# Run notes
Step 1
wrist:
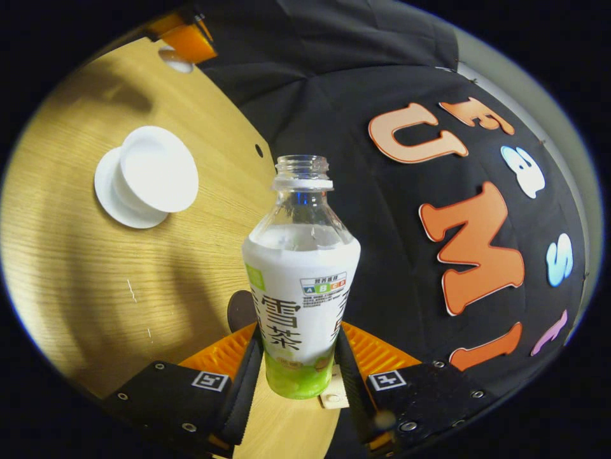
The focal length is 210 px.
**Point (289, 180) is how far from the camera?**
3.5 inches

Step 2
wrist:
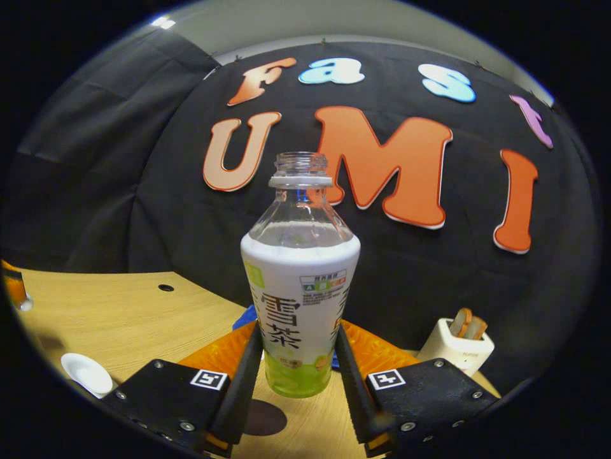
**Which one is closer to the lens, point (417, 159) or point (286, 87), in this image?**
point (417, 159)

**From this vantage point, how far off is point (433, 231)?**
14.2 inches

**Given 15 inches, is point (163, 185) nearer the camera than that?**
nope

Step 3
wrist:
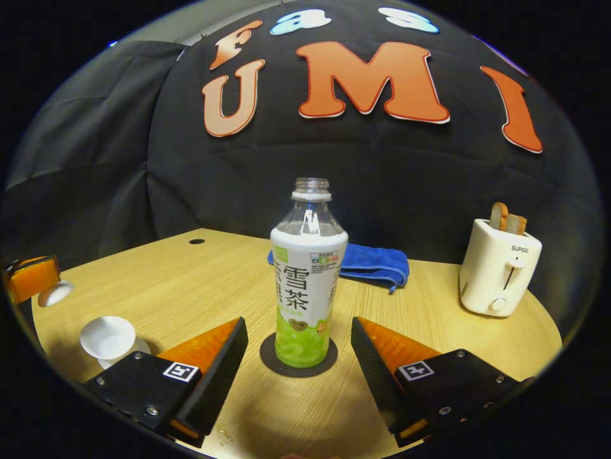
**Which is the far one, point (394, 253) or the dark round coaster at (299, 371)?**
point (394, 253)

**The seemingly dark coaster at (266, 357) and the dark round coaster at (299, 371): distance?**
1.7 inches

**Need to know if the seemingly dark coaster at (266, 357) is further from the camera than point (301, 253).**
yep

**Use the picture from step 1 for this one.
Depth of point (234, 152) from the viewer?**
18.6 inches

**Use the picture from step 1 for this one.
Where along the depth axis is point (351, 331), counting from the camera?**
4.7 inches

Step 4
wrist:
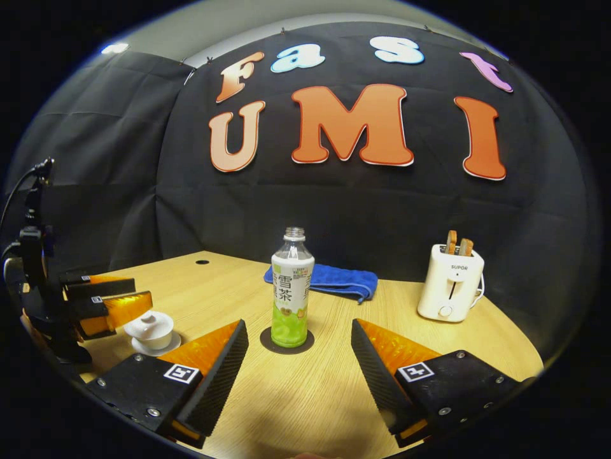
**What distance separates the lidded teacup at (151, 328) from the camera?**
7.3 inches

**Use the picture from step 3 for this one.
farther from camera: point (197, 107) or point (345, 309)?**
point (197, 107)

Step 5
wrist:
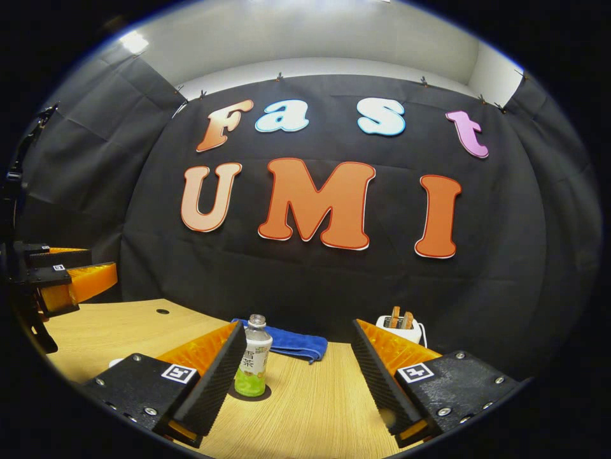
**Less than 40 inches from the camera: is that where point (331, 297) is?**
yep

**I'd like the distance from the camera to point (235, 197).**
26.4 inches

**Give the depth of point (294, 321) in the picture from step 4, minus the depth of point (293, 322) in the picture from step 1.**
6.8 inches

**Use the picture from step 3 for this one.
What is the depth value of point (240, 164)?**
20.8 inches

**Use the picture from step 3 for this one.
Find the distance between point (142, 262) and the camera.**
15.7 inches

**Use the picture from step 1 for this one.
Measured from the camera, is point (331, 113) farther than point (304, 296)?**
yep

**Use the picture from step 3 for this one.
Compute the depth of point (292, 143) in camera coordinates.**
18.0 inches

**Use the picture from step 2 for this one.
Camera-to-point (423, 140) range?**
14.6 inches

